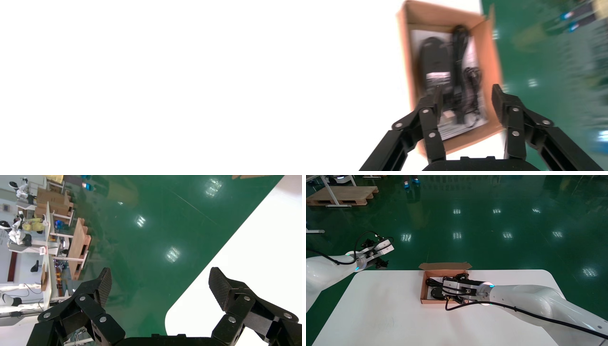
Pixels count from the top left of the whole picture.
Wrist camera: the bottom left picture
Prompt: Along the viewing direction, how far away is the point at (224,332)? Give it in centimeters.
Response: 7.5 centimeters

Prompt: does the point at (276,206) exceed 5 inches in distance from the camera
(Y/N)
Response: Y

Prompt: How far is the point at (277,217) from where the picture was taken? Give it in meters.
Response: 0.240 meters

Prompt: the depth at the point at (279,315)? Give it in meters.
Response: 0.091 meters

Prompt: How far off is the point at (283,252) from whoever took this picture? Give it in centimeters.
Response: 23.3 centimeters

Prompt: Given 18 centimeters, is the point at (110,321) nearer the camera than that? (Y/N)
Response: Y

